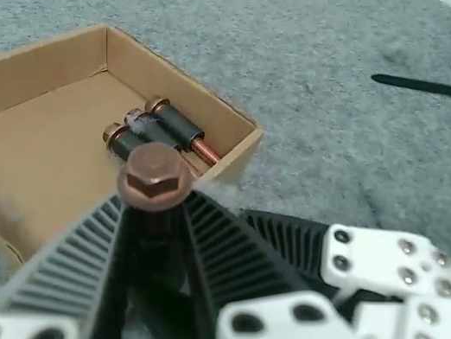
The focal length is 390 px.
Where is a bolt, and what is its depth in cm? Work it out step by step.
Position in the image: (155, 175)
Edges: (139, 209), (174, 149)
Apparent span = sqrt((174 - 139)**2 + (209 - 149)**2) = 69 px
Physical span ~ 1.9 cm
Distance from the camera = focal length * physical span / apparent span = 390 * 1.9 / 69 = 10.7 cm
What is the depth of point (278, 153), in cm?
27.1
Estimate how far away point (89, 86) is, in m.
0.29
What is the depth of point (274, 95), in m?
0.32
